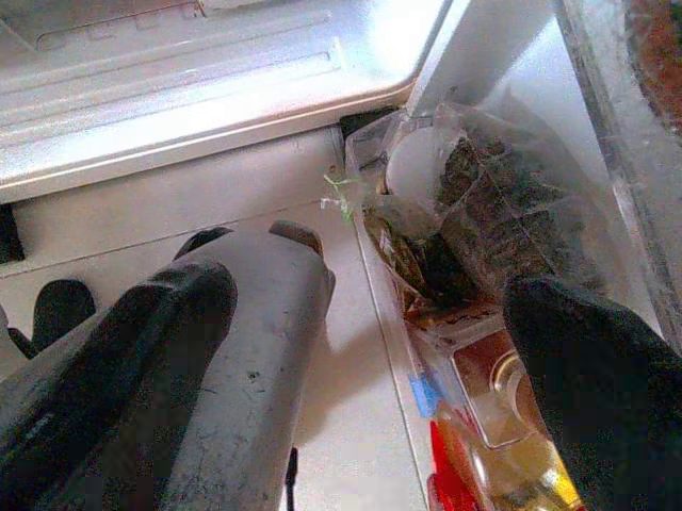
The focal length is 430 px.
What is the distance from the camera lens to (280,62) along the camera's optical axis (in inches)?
16.24

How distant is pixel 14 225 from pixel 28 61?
0.234 meters

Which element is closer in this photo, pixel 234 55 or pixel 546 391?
pixel 546 391

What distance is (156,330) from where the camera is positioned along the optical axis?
6.7 centimetres

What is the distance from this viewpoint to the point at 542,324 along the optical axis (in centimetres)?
8.6

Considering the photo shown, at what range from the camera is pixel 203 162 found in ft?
1.739

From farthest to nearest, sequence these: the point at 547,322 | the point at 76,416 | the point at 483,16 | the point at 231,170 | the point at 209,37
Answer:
1. the point at 231,170
2. the point at 209,37
3. the point at 483,16
4. the point at 547,322
5. the point at 76,416

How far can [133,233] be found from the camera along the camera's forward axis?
0.547 meters

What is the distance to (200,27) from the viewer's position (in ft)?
1.329

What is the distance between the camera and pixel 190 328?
0.079m

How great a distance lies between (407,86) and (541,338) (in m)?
0.391

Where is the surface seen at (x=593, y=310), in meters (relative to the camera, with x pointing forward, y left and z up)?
(0.075, -0.044, -0.010)

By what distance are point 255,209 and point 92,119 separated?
0.202m

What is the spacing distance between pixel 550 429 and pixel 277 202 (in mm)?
486

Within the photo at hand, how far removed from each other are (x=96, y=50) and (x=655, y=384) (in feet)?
1.584

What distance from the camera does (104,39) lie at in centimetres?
40.1

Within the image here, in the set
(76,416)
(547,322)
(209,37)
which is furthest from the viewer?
(209,37)

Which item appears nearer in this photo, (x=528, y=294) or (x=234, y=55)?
(x=528, y=294)

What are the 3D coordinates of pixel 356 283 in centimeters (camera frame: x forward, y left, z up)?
(57.4, -2.0, -4.3)

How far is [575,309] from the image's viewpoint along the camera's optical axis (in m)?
0.077

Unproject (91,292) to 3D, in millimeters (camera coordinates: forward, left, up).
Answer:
(554, 322, -53)

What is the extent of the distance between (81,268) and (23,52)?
26.1 centimetres

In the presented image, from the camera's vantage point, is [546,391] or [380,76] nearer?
[546,391]
